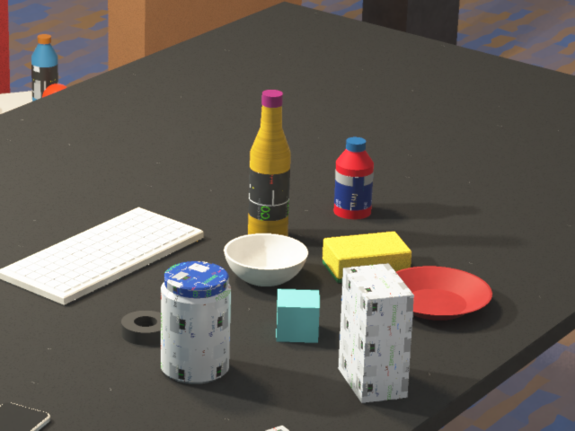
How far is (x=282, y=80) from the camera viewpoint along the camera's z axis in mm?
3666

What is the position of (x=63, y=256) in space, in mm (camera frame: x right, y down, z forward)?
(-323, 59, 2915)

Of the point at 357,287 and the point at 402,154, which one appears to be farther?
the point at 402,154

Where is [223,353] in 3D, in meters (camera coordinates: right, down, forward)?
(-0.083, 0.178, 2.613)

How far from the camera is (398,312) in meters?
2.54

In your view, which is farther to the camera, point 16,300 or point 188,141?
point 188,141

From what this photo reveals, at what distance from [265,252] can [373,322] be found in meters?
0.44

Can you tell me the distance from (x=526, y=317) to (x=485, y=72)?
100.6 centimetres

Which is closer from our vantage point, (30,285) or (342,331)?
(342,331)

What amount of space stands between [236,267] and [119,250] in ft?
0.64

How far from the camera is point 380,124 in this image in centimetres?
348.2

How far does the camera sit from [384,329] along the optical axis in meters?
2.55

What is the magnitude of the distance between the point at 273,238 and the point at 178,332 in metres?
0.40

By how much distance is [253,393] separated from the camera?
2.60 meters

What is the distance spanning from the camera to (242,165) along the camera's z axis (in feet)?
10.80

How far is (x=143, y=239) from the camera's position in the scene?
2.98m

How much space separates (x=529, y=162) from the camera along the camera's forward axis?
3.35 m
